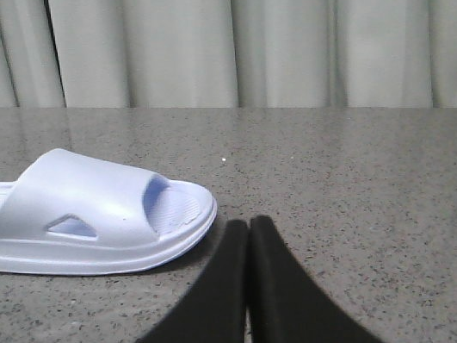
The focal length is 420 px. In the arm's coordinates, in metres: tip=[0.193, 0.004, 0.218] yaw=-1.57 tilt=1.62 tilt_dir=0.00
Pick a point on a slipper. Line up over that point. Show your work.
Slipper: at (84, 221)
Going straight down, the gripper lands: below the image
Gap right in the image ≈ -0.104 m
Gap up in the image ≈ 0.134 m
Image right, in the arm's axes = (cos(yaw), sin(yaw)) = (cos(-1.57), sin(-1.57)) = (0.001, -1.000)
Image up, in the arm's axes = (-sin(yaw), cos(yaw)) = (1.000, 0.001)
Move = gap right × image right + gap up × image up = -0.104 × (0.001, -1.000) + 0.134 × (1.000, 0.001) = (0.134, 0.104) m
Goal = tip + move = (0.193, 0.004) + (0.134, 0.104) = (0.327, 0.108) m
Length of the move = √(0.134² + 0.104²) = 0.170 m
Lined up to begin with (within 0.02 m)? 0.170 ≥ 0.02, so no
